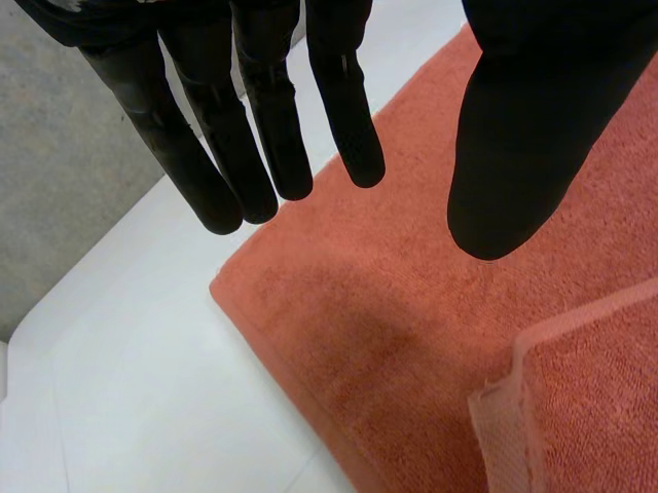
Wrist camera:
Of the two, the spot at <182, 302> and the spot at <279, 403>, the one nearest the camera is the spot at <279, 403>.
Of the two, the spot at <21, 310> and the spot at <202, 275>, the one nearest the camera is the spot at <202, 275>.
Of the two, the spot at <460, 463> and the spot at <288, 210>, the one nearest the camera is the spot at <460, 463>.
